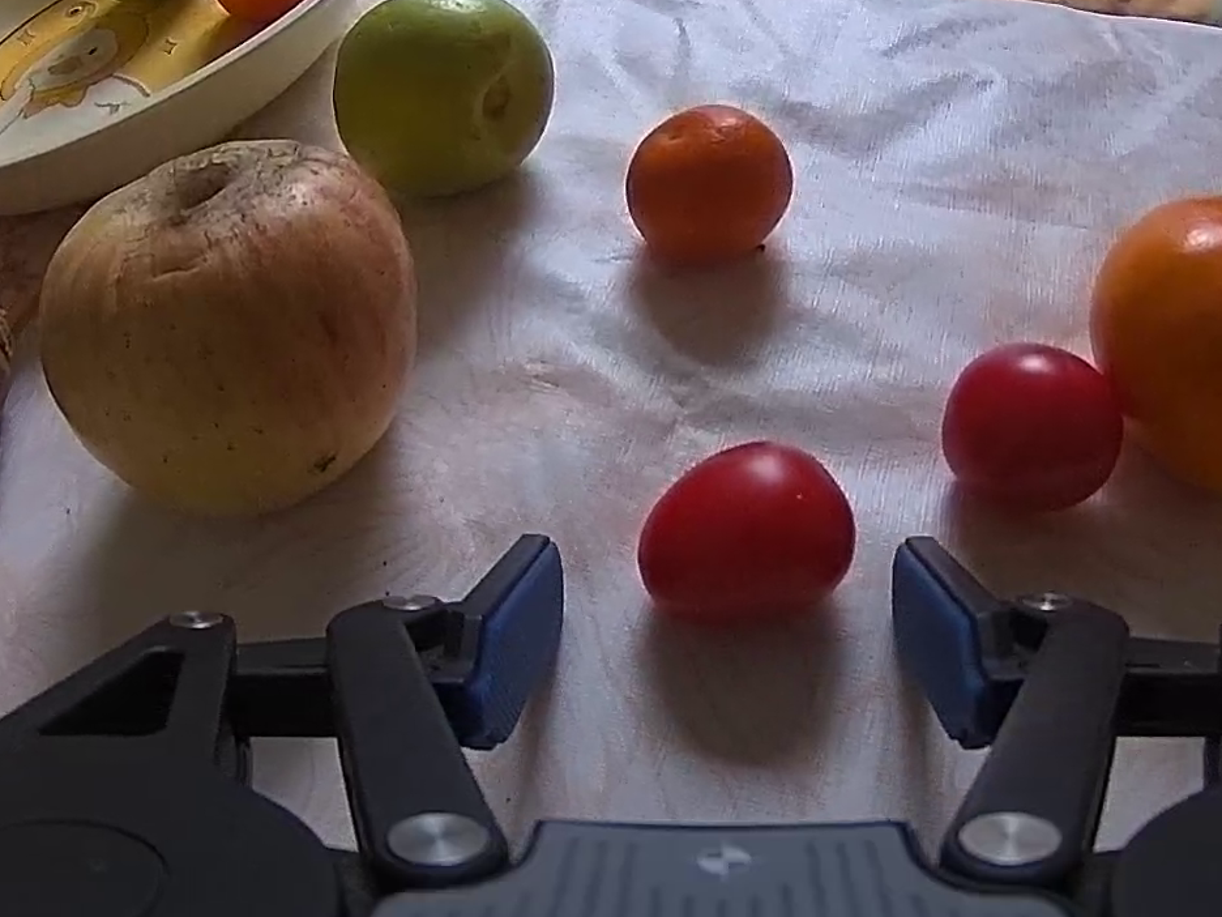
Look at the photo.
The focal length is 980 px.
Could a parallel gripper set to 20 millimeters close around the red tomato at column 755, row 534? True or false?
Answer:
False.
Report the depth value at the red tomato at column 755, row 534.
Answer:
146 millimeters.
How far do you reckon the green apple at column 443, row 75 is from the red tomato at column 755, row 534?
Answer:
About 128 millimeters, straight-line.
